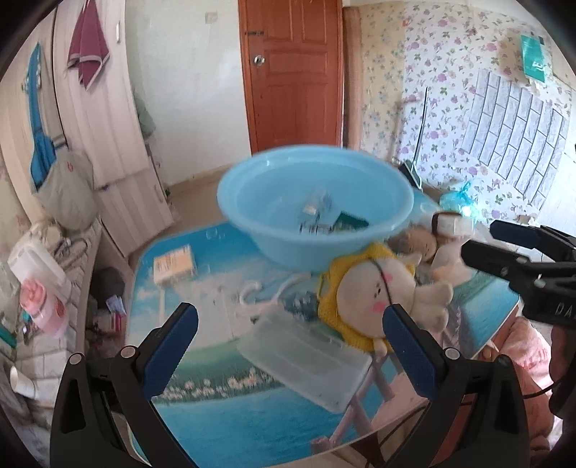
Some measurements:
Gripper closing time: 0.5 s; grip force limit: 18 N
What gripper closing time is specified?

The specified gripper closing time is 0.5 s.

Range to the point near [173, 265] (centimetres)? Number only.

27.1

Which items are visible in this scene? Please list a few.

Table, blue basin, pale box, yellow mesh item, door, gripper fingers

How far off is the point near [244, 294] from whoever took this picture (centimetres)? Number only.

26.0

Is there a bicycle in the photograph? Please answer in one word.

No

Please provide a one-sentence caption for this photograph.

A robot's gripper reaches towards a table holding a basin and assorted objects in a room with a closed door.

